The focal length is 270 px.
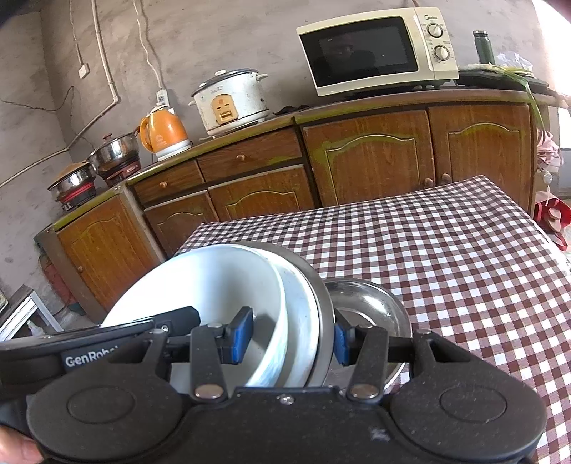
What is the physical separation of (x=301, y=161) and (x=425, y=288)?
1.864 feet

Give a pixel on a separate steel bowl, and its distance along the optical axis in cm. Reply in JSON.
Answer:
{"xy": [370, 307], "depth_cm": 34.8}

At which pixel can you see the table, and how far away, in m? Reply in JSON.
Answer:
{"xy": [463, 257], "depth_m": 0.383}

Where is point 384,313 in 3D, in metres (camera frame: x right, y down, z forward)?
(0.129, 0.085, 0.327)

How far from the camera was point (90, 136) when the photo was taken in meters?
1.446

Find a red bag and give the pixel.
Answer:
(552, 214)

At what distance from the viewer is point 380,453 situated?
0.037m

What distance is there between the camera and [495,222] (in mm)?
410

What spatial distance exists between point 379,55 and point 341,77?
5.57 inches

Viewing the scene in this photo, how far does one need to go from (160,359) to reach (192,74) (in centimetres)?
148.6

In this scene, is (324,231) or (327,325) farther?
(324,231)

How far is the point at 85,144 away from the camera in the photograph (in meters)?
1.489

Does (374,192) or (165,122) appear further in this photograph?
(165,122)

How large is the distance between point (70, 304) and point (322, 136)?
192.9 cm

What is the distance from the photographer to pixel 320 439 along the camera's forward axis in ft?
0.139

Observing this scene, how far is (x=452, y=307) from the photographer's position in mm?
314

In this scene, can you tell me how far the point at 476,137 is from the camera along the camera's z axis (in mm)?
575

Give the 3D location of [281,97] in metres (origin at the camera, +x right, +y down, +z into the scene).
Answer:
(-0.024, -0.711, 1.105)

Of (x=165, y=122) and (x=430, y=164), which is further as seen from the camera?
(x=165, y=122)

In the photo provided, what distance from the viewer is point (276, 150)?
31.10 inches
